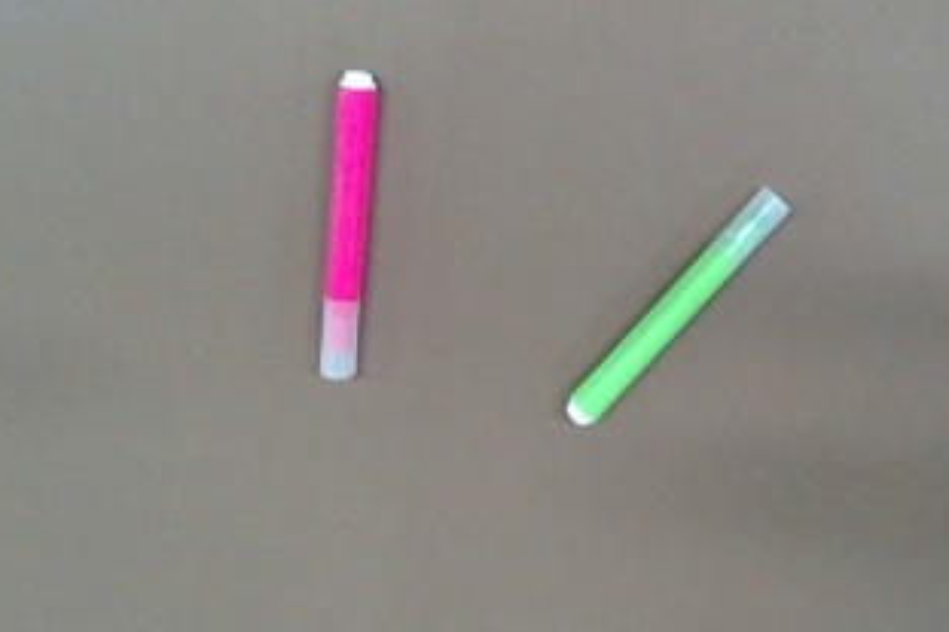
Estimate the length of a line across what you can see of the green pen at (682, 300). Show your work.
Physical size ≈ 13.3 cm
Endpoints: (573, 420), (779, 195)
Apparent size = √((779 − 573)² + (420 − 195)²) = 305 px
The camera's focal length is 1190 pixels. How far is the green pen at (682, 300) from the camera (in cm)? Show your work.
Depth = focal length × physical size ÷ apparent size = 1190 × 13.3 ÷ 305 = 51.9 cm
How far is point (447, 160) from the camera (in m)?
0.506
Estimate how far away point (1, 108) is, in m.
0.497
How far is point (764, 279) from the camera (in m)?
0.519
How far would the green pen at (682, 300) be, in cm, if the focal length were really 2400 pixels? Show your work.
Depth = focal length × physical size ÷ apparent size = 2400 × 13.3 ÷ 305 = 104.7 cm
